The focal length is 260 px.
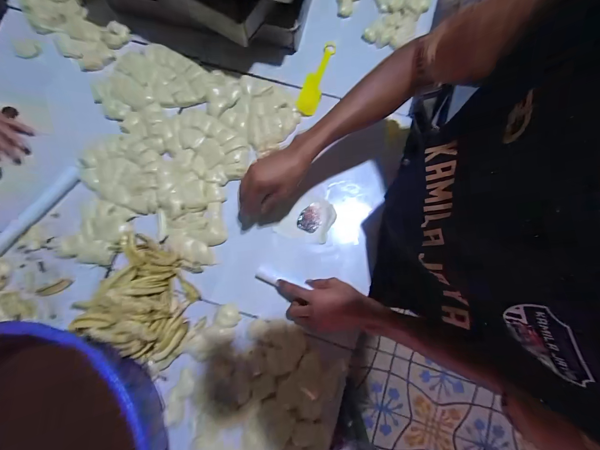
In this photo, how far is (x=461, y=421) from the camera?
48.47 inches

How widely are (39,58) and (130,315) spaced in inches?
25.70

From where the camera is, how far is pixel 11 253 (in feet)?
1.700

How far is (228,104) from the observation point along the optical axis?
57.5cm

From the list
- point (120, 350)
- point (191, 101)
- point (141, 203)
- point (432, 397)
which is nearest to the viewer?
point (120, 350)

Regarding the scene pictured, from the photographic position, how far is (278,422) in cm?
43.7

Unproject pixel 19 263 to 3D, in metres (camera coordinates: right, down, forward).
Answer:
(-0.557, 0.076, 0.514)

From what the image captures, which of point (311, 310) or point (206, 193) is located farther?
point (206, 193)

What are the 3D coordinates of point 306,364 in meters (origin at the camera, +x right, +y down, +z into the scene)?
(0.010, 0.247, 0.457)

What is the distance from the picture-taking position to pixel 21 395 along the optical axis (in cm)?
41.9

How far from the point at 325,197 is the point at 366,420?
1.228 m

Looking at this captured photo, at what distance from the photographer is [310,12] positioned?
1.998ft

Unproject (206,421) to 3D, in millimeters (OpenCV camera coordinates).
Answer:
(-160, 335, 441)

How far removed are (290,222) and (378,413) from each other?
1.225 meters

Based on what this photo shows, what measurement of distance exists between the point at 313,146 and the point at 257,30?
13.19 inches

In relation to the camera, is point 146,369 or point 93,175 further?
point 93,175

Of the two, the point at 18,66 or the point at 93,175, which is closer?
the point at 93,175

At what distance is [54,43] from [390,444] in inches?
73.26

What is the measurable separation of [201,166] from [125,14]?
0.464m

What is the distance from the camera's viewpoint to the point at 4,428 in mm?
405

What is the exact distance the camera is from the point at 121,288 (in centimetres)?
45.3

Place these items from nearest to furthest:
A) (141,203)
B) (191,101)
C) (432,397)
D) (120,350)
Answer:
1. (120,350)
2. (141,203)
3. (191,101)
4. (432,397)

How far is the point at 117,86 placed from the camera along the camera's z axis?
0.562m
